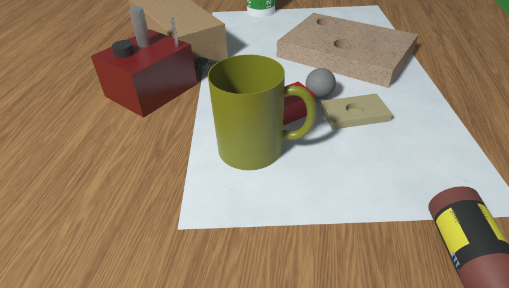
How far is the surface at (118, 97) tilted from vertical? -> 0 deg.
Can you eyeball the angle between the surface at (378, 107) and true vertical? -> 90 deg.
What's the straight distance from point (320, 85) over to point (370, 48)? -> 14 cm.
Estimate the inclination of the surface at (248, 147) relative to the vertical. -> 1 deg.
